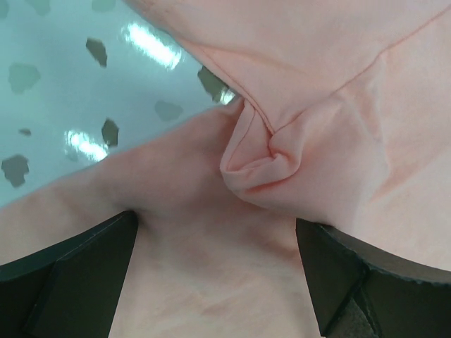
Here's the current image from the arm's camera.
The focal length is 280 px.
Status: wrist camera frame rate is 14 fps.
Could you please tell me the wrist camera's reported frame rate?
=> The wrist camera's reported frame rate is 14 fps.
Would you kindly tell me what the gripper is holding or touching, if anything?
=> The gripper's fingers are open with nothing held between them, though they may be brushing what lies beneath.
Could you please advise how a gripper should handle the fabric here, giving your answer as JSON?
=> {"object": "pink fabric", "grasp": "pinch the raised fold between both fingers", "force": "gentle", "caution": "lift slowly to avoid snagging or stretching the cloth"}
How far is the little bunched pleat at column 264, row 158 from where the fingertips are?
=> 4.2 centimetres
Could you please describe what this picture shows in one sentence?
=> A close-up view shows pale pink fabric with a bunched fold, lying over a shiny light surface with dark irregular spots, with two dark gripper fingers at the bottom edge.
